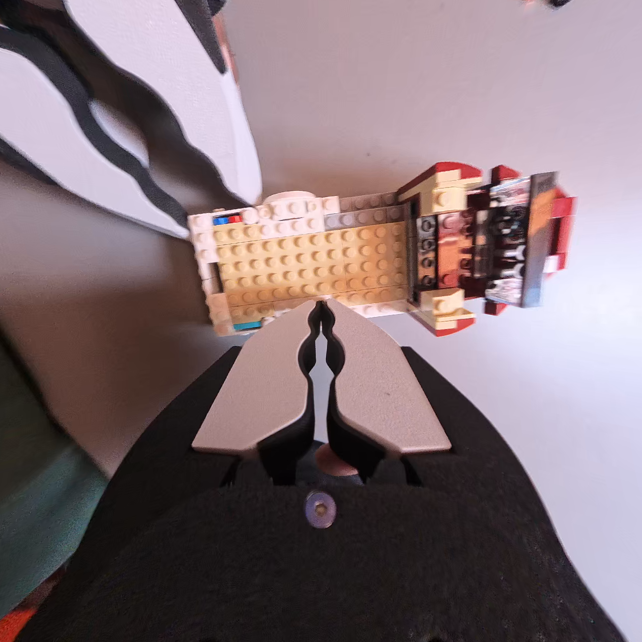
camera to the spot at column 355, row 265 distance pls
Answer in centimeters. Depth: 14.1 centimeters.
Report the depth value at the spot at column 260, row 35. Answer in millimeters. Approximately 131 millimeters.
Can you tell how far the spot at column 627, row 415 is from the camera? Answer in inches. The depth is 7.6 inches.
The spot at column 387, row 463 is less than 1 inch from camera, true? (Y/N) N.
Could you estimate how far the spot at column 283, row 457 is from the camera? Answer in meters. It's about 0.071 meters away.
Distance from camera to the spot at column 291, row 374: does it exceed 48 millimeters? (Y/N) Y.
